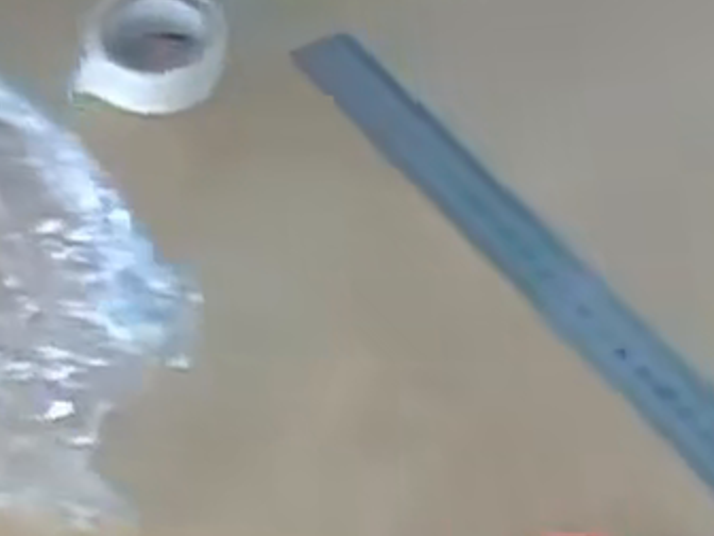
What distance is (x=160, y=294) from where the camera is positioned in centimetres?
46.5

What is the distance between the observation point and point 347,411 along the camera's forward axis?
55.2cm

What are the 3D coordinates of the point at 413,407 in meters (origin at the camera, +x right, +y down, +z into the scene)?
(0.018, 0.045, 0.556)

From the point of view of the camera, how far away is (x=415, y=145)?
2.022 feet

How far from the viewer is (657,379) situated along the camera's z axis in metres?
0.56

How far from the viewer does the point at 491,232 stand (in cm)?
59.6

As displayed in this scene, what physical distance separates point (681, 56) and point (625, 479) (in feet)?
0.57

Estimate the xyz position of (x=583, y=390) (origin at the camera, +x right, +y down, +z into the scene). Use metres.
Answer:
(0.075, 0.040, 0.566)

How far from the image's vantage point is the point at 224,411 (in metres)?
0.54

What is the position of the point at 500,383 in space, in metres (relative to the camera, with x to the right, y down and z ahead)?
(0.048, 0.038, 0.568)

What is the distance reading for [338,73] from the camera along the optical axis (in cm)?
65.7

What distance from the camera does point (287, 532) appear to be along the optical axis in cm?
52.6

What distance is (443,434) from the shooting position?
0.55 meters
